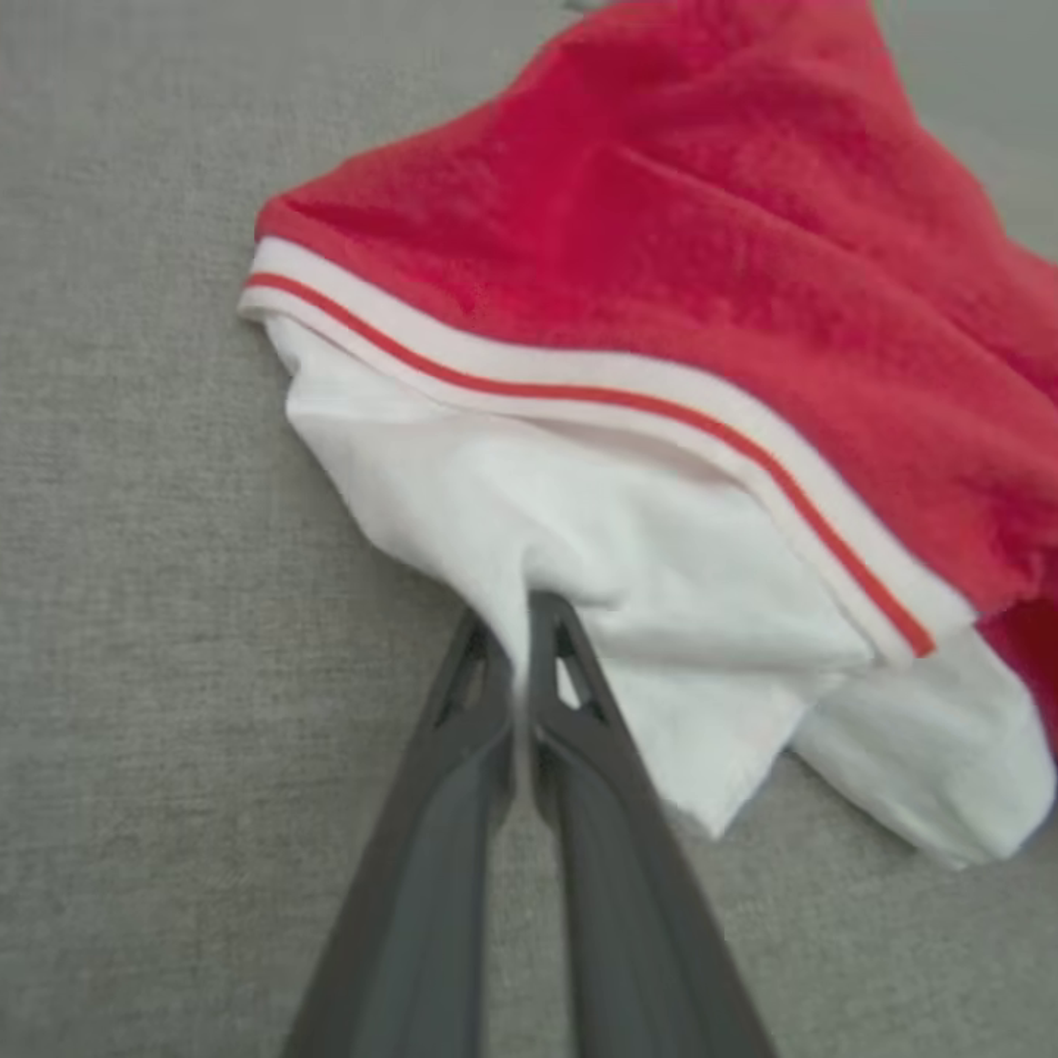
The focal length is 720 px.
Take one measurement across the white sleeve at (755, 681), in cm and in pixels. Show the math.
Physical span ≈ 15.7 cm
Edges: (286, 394), (1021, 844)
Apparent span = √((1021 - 286)² + (844 - 394)²) = 862 px
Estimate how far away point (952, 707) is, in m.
0.13
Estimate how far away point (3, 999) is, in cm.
9.5
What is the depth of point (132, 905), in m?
0.10
